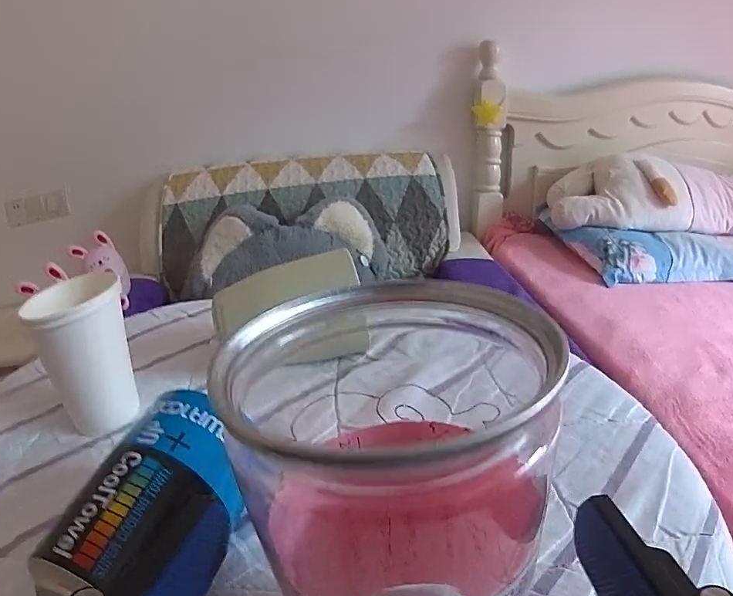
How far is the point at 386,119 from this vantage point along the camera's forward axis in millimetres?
1181

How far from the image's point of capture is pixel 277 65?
1118 mm

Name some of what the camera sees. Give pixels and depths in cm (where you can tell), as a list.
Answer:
- clear plastic jar (400, 479)
- white paper cup (84, 355): 25.2 cm
- blue CoolTowel can (146, 487): 15.2 cm

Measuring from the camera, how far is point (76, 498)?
0.146 meters

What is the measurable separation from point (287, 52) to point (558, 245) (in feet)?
2.778

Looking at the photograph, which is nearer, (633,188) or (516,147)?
(633,188)

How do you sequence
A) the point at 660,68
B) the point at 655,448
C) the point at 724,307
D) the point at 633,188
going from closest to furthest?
the point at 655,448
the point at 724,307
the point at 633,188
the point at 660,68

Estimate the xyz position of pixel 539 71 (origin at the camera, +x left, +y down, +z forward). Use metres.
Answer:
(-0.454, -0.636, 1.138)

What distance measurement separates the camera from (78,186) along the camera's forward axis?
1185 millimetres

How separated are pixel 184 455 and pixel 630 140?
1.397 metres

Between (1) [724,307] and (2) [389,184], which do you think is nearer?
(1) [724,307]

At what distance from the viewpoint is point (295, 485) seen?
0.235ft

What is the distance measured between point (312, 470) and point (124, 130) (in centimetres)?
136.3

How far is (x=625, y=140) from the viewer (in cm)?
116.9

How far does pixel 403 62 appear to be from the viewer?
1129mm

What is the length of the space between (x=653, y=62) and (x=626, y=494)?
4.690 ft

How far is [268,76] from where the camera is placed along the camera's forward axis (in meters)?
1.129

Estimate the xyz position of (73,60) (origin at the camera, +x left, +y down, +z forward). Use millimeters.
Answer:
(837, -713, 1054)
